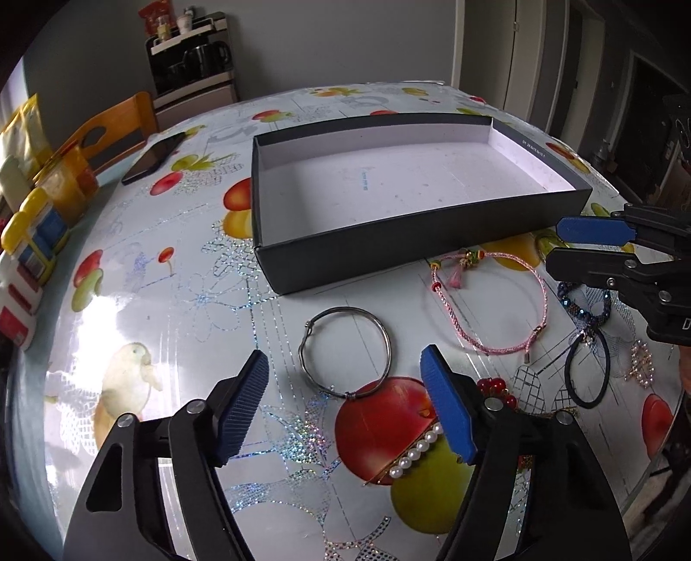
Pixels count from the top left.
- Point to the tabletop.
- (182, 276)
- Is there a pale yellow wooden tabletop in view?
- no
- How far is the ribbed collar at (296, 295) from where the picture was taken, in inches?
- This photo doesn't show any ribbed collar.
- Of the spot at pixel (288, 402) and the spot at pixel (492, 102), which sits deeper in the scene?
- the spot at pixel (492, 102)
